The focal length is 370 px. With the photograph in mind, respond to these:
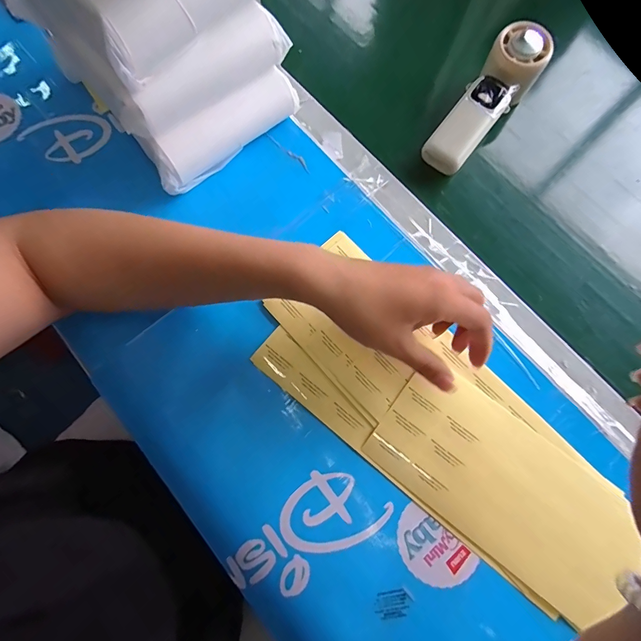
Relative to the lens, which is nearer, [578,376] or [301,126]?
[578,376]

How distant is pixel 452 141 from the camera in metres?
0.370

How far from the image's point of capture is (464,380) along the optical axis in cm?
30.9

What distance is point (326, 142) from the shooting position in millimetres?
381

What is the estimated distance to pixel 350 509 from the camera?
284 millimetres

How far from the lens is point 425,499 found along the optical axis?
284 millimetres

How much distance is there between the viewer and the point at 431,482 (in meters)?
0.287

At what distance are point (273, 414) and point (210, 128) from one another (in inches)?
10.12

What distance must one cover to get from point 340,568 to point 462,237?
12.34 inches

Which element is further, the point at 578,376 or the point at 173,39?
the point at 578,376

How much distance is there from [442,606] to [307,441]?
14.8 centimetres

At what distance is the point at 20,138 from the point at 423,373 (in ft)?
1.436

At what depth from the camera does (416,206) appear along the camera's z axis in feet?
1.232

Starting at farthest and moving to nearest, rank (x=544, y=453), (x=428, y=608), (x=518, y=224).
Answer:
(x=518, y=224), (x=544, y=453), (x=428, y=608)

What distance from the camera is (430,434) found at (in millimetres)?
295

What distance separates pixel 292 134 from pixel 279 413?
0.894 ft

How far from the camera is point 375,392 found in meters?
0.305

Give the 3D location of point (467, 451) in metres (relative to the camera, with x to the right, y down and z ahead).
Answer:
(0.116, 0.103, 0.292)

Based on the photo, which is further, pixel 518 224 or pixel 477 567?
pixel 518 224

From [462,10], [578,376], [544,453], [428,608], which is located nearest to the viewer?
[428,608]

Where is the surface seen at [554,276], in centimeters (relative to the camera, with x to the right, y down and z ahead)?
(22.9, -4.3, 36.3)

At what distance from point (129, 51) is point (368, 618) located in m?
0.426

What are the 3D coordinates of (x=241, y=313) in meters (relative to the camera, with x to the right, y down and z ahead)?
(-0.067, -0.006, 0.316)
